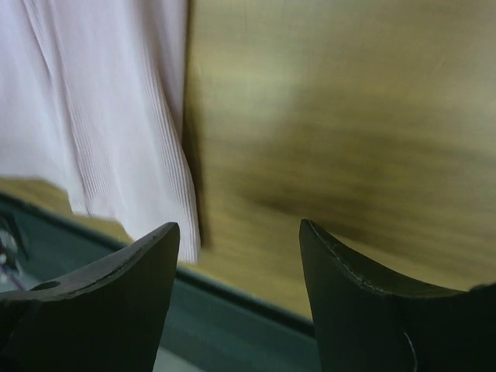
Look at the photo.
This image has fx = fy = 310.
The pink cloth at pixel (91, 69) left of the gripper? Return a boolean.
true
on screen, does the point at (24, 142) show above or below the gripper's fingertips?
above
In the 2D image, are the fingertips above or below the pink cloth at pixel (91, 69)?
below
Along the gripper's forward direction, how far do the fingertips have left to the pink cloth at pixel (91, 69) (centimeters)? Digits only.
7.7
